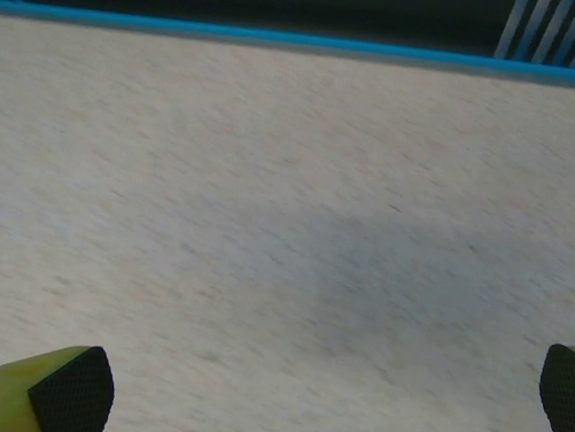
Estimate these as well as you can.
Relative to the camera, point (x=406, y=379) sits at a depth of 0.249 m.
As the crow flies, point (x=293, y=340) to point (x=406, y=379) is 0.068 m.
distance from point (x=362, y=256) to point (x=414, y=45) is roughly 0.250 m
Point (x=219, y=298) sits 0.280 m from the camera.
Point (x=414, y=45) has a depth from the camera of 0.430 m.
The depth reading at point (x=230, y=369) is 0.256 m.
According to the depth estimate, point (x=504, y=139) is 0.347 m from the camera.
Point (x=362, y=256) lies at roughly 0.293 m from the camera.
